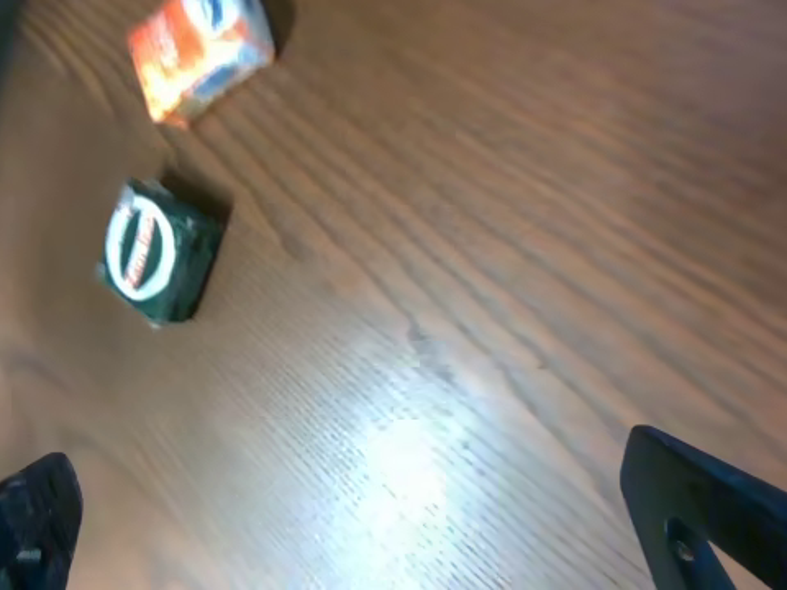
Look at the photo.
(1) If you cut the photo in half but wanted to keep the orange Kleenex tissue pack, which half would you keep, left or right?
Solution: left
(2) Would nudging the camera rightward bring the small green Zam-Buk box at <164, 238> closer to the middle of the view?
Solution: no
(3) From the camera's view, to which side is the gripper displaced from the orange Kleenex tissue pack, right or left?
Solution: right
